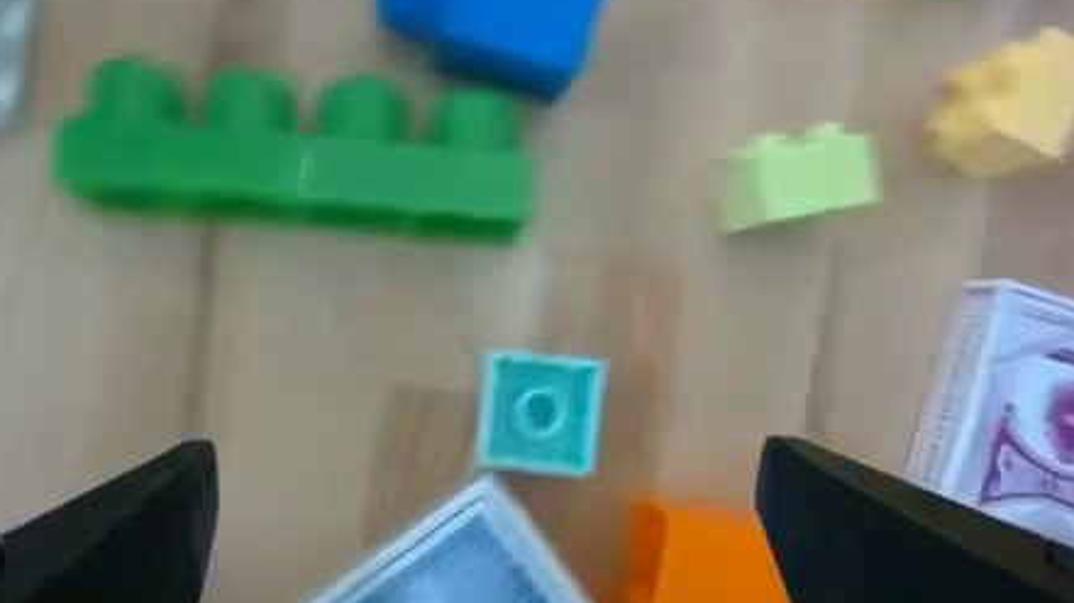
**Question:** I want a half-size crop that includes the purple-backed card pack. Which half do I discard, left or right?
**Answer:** Left

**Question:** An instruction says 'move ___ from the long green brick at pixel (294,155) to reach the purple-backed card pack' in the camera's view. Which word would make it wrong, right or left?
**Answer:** Left

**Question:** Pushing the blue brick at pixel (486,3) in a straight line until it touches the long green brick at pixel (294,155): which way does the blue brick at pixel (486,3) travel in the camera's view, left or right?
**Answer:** Left

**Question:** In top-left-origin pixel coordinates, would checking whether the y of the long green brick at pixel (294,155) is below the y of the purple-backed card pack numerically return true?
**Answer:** Yes

